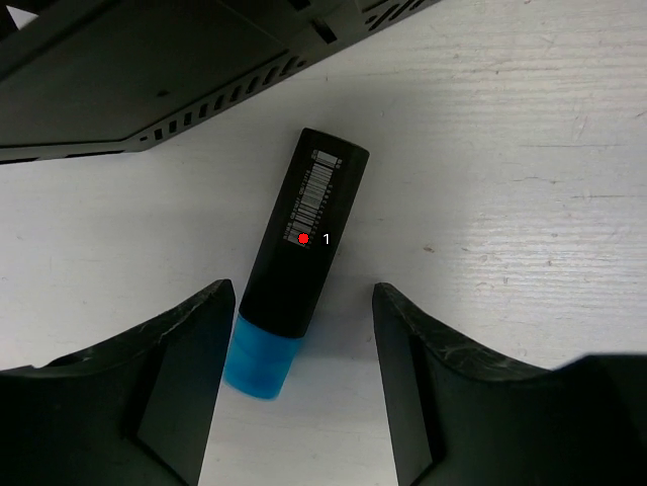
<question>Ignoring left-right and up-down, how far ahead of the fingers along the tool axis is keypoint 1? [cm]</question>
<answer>0.6 cm</answer>
